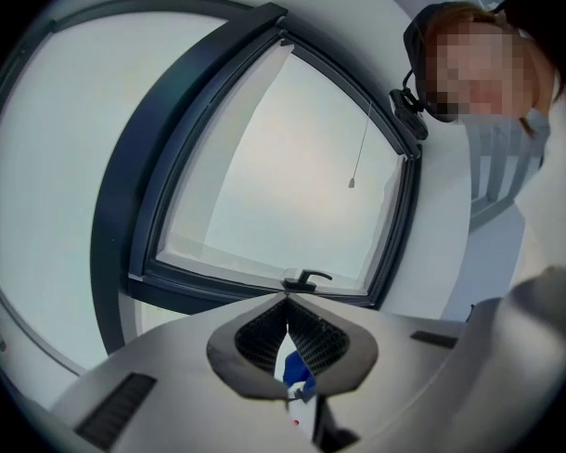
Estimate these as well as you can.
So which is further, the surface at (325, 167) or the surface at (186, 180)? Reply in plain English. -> Ranking the surface at (325, 167) and the surface at (186, 180) by depth, the farther comes out as the surface at (325, 167).
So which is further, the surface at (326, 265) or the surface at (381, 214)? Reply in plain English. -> Ranking the surface at (326, 265) and the surface at (381, 214) by depth, the farther comes out as the surface at (381, 214).
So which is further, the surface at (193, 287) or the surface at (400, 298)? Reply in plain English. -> Ranking the surface at (193, 287) and the surface at (400, 298) by depth, the farther comes out as the surface at (400, 298).
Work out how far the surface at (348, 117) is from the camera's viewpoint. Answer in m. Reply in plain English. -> Looking through the camera, the surface at (348, 117) is about 0.419 metres away.
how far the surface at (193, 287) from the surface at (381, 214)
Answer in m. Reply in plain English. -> Between the surface at (193, 287) and the surface at (381, 214), the distance is 0.745 metres.
